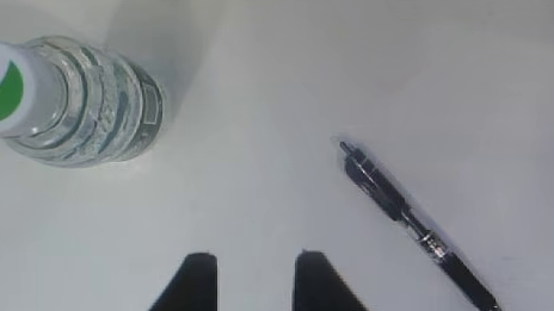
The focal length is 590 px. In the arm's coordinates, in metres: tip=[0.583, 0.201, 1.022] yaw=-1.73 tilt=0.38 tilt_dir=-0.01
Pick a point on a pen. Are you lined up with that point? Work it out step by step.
Pen: pixel (364, 173)
Going straight down, the gripper lands at: (271, 193)
Offset right in the image ≈ 0.056 m
Offset up in the image ≈ 0.014 m
Image right, in the arm's axes = (cos(yaw), sin(yaw)) = (cos(-1.73), sin(-1.73)) = (-0.159, -0.987)
Image up, in the arm's axes = (-sin(yaw), cos(yaw)) = (0.987, -0.159)
Move = offset right × image right + offset up × image up = 0.056 × (-0.159, -0.987) + 0.014 × (0.987, -0.159) = (0.005, -0.057) m
Target = tip + move = (0.583, 0.201) + (0.005, -0.057) = (0.588, 0.144) m
Length of the move = √(0.005² + (-0.057)²) = 0.057 m
Lined up (within 0.02 m)? 0.057 ≥ 0.02, so no
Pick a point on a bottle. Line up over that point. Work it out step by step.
Bottle: pixel (67, 104)
Going straight down, the gripper lands at: (271, 193)
Offset right in the image ≈ -0.073 m
Offset up in the image ≈ 0.045 m
Image right, in the arm's axes = (cos(yaw), sin(yaw)) = (cos(-1.73), sin(-1.73)) = (-0.159, -0.987)
Image up, in the arm's axes = (-sin(yaw), cos(yaw)) = (0.987, -0.159)
Move = offset right × image right + offset up × image up = -0.073 × (-0.159, -0.987) + 0.045 × (0.987, -0.159) = (0.056, 0.065) m
Target = tip + move = (0.583, 0.201) + (0.056, 0.065) = (0.639, 0.266) m
Length of the move = √(0.056² + 0.065²) = 0.086 m
Lined up already (within 0.02 m)? 0.086 ≥ 0.02, so no
